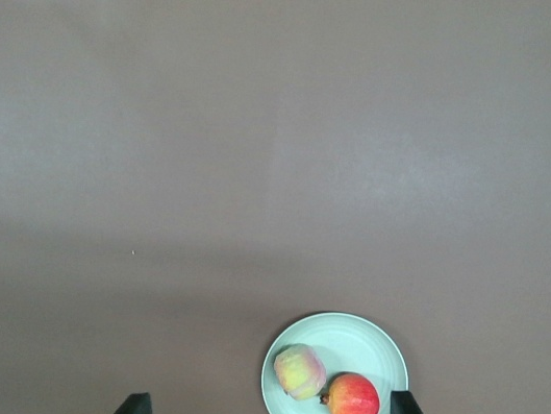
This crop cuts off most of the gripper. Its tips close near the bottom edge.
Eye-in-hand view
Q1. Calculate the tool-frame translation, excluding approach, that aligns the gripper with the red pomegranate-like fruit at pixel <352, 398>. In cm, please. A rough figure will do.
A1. 9 centimetres to the right, then 19 centimetres down.

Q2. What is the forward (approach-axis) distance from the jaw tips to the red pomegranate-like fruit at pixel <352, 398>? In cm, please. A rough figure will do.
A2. Approximately 39 centimetres.

